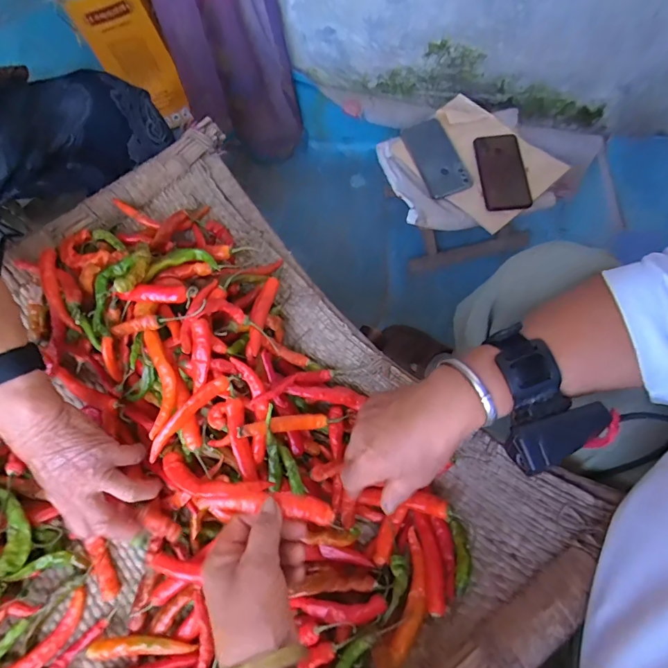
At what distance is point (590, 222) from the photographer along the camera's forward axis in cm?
101.3

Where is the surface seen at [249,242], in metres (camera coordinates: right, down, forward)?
(-0.105, -0.114, 0.517)

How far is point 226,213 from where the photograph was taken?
53.1cm

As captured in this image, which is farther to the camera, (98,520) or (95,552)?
(95,552)

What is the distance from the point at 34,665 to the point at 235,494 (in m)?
0.243

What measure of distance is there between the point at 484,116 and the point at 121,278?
2.384 ft

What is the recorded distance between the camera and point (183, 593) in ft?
1.250

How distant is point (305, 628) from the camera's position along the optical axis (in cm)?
35.5

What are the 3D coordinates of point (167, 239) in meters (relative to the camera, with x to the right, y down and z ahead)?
(-0.189, -0.107, 0.471)

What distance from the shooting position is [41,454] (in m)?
0.361

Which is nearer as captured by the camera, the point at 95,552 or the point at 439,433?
the point at 439,433

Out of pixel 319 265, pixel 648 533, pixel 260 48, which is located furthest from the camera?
pixel 319 265

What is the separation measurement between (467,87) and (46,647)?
1.094m

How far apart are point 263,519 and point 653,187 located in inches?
46.59

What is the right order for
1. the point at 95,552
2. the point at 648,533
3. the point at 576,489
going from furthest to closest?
the point at 95,552, the point at 576,489, the point at 648,533

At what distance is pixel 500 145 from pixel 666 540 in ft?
2.331

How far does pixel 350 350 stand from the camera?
45.6 cm

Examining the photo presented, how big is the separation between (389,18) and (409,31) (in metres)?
0.049

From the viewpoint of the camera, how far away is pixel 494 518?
1.240 ft

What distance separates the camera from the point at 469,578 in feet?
1.166

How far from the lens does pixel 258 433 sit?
0.391 m

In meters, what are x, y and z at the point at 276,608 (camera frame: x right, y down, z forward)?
(-0.037, 0.175, 0.265)

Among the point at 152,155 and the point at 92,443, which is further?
the point at 152,155
